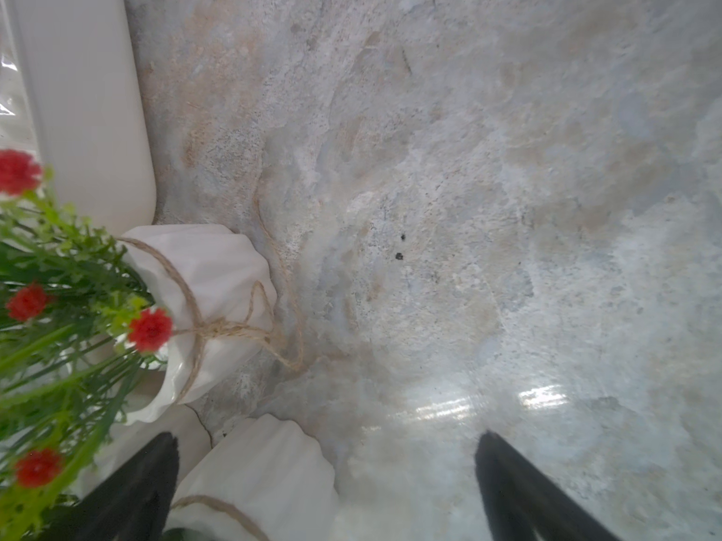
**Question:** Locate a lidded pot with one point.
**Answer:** There isn't a lidded pot in this view.

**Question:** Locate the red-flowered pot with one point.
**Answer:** [214, 291]

